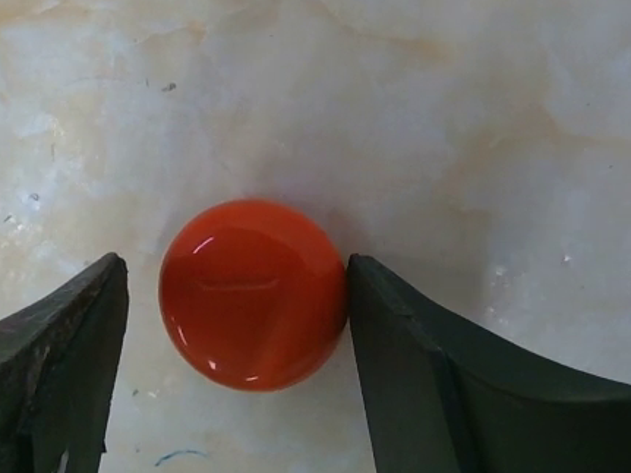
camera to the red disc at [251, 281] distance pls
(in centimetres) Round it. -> 14cm.
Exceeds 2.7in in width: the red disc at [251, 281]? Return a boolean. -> False
